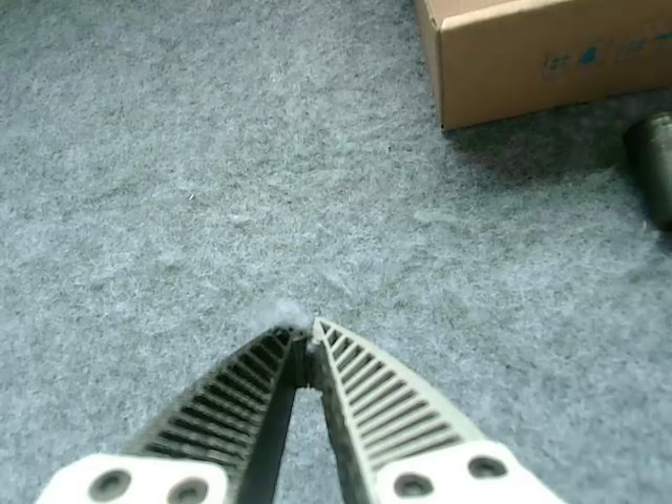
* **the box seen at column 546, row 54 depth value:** 0.146 metres.
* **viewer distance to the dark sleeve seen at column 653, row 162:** 0.146 metres.
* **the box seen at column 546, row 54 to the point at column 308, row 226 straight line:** 0.097 metres.
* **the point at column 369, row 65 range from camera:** 0.201 metres.
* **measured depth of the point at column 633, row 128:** 0.153 metres.
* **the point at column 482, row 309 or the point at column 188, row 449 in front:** The point at column 188, row 449.
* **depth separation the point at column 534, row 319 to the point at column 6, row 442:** 0.032 metres.
